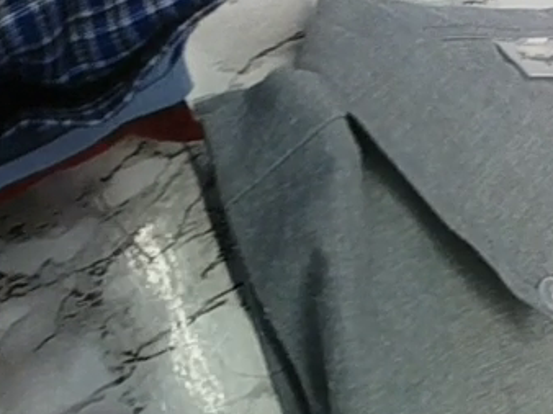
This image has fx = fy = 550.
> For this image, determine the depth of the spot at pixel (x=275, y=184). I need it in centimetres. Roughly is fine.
That's 13 cm.
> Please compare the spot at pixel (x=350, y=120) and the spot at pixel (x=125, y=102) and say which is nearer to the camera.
I'd say the spot at pixel (x=125, y=102).
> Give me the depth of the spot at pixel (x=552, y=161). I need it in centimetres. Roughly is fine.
Close to 14 cm.
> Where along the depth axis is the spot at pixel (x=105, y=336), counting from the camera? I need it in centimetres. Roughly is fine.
It's 14 cm away.
